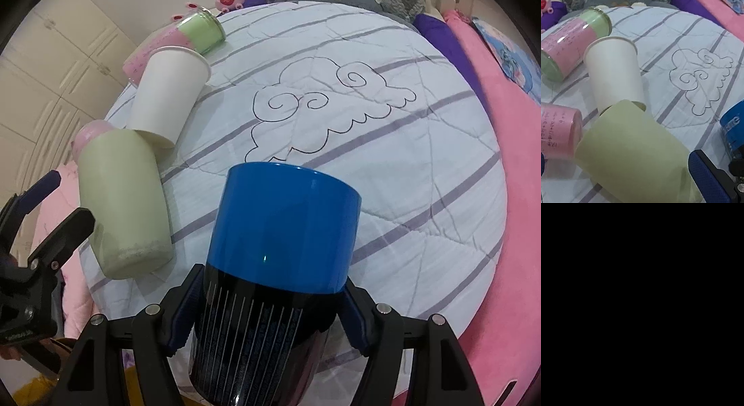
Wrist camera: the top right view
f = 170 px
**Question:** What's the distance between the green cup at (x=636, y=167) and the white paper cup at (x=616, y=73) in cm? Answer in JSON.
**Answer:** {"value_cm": 10.2}

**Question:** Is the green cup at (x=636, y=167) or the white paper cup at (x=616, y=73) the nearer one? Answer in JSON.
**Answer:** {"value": "green cup"}

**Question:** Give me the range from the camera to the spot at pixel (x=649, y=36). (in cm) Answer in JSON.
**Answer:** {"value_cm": 31.9}

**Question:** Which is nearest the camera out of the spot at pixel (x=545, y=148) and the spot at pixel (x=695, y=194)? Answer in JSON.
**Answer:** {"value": "spot at pixel (x=695, y=194)"}

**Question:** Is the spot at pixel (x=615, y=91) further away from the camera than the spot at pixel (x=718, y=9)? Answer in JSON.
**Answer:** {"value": false}

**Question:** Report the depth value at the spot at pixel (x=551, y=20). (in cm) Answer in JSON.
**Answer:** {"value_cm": 64.9}

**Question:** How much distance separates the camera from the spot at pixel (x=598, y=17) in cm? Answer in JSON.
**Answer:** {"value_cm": 25.5}

